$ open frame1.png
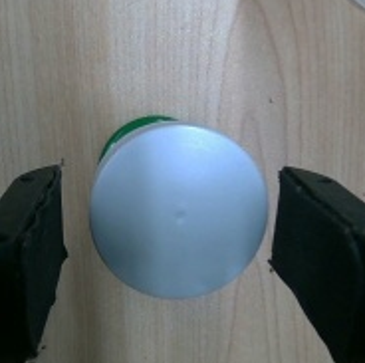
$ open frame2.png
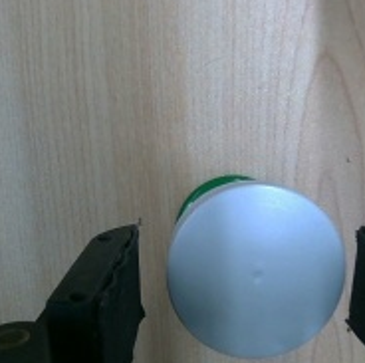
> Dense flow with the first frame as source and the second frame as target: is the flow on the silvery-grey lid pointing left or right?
Right
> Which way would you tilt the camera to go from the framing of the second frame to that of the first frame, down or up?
Down
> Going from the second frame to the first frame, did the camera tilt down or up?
Down
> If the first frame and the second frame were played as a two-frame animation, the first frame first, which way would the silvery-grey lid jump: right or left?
Right
